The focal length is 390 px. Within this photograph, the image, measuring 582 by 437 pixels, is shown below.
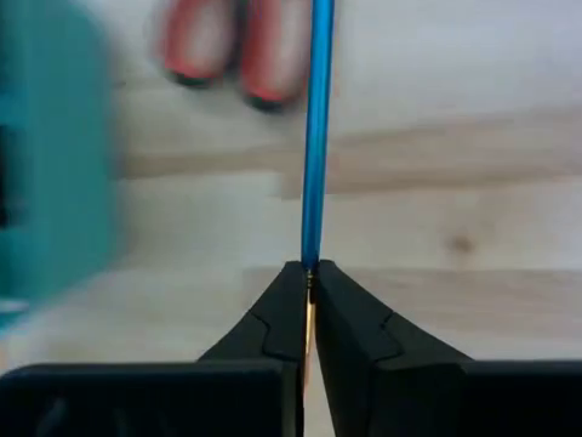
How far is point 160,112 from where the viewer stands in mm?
183

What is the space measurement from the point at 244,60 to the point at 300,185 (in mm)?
57

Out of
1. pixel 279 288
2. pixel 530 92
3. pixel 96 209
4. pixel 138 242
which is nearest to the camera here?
pixel 279 288

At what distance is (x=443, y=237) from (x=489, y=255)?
1.8cm

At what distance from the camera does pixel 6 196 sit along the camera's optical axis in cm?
14.8

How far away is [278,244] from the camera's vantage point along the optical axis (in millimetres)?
177

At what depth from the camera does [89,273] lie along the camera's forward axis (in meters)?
0.17

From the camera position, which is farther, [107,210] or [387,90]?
[107,210]

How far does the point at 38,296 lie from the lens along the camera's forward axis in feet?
0.48

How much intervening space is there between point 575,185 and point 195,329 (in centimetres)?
17.2

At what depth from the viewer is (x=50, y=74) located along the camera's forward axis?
141mm

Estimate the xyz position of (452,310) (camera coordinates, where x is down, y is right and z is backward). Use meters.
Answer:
(0.037, 0.065, -0.160)

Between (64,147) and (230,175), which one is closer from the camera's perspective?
(64,147)

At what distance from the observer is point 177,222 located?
0.621ft

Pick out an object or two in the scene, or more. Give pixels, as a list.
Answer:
- thin blue-handled brush (317, 134)

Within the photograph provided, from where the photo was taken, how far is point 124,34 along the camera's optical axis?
18.2 centimetres

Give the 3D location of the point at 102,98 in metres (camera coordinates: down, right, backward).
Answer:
(-0.054, -0.086, -0.174)

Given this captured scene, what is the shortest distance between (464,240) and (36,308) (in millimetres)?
169
